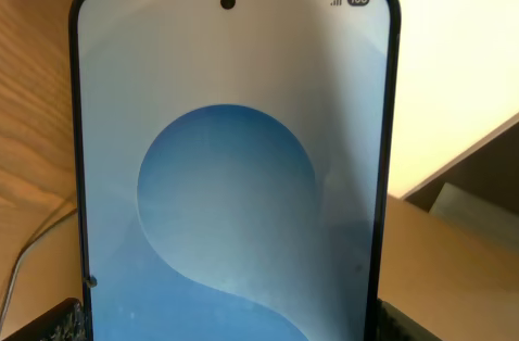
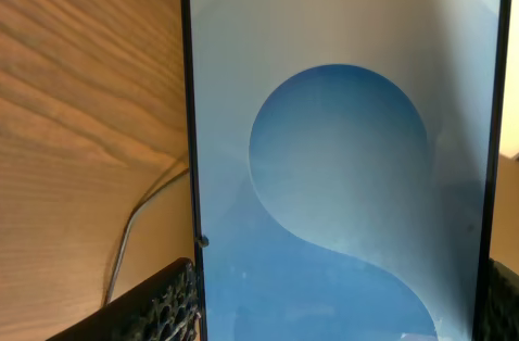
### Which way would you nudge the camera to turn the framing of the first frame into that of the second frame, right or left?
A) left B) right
A

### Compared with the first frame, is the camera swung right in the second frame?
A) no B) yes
A

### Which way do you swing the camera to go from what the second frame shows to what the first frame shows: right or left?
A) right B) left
A

